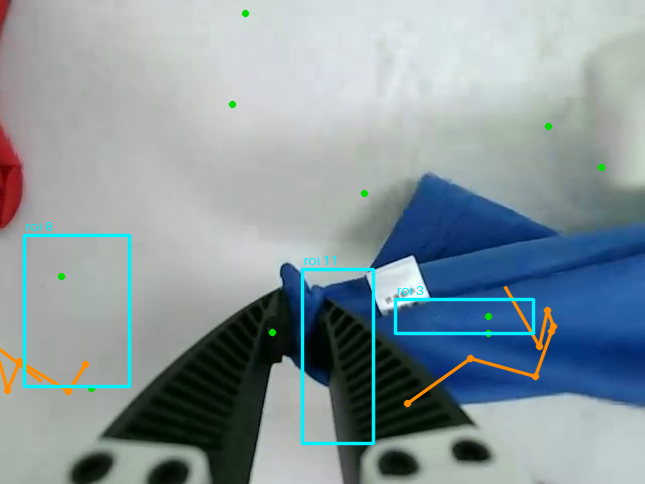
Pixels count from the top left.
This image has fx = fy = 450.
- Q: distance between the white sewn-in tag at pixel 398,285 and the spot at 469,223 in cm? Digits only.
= 4.2
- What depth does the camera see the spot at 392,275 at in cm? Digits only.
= 14.8
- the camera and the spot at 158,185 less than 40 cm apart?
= yes
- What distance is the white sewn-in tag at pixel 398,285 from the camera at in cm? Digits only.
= 14.8
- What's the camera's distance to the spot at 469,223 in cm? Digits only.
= 16.9
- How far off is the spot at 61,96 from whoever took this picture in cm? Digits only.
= 20.0
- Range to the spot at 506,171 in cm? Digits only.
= 18.9
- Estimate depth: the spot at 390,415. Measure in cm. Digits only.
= 8.5
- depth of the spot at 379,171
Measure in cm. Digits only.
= 19.4
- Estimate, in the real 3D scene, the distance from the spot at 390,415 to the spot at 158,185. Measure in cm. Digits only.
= 16.0
